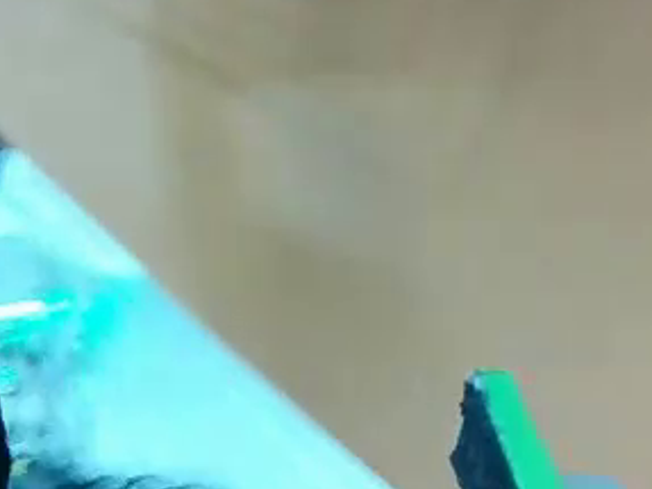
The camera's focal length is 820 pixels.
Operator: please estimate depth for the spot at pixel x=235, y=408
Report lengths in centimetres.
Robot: ~77.6 cm
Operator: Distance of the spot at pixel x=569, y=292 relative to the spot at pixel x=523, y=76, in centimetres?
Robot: ~12.8 cm
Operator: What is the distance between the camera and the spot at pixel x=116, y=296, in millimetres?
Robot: ~814 mm
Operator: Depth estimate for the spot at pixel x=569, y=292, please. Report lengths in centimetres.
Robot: ~45.2 cm
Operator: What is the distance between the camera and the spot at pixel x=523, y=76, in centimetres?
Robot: ~47.0 cm
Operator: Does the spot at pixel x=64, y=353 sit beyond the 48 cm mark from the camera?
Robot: Yes
